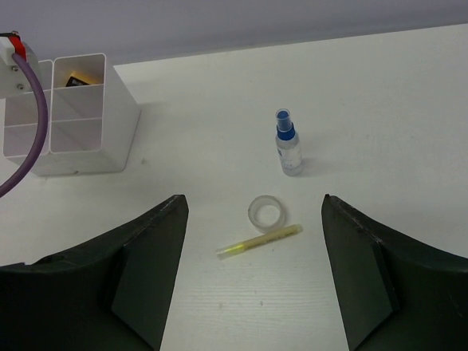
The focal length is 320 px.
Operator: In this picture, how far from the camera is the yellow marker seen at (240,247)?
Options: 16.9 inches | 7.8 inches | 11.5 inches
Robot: 16.9 inches
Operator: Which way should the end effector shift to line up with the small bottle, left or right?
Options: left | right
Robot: right
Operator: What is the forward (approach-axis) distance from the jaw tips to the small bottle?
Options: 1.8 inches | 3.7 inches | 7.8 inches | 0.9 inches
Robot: 7.8 inches
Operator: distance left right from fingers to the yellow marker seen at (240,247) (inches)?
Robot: left 0.7 inches
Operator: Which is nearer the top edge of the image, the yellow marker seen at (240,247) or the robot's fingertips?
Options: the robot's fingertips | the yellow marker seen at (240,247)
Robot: the robot's fingertips
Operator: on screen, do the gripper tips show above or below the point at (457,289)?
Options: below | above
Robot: above
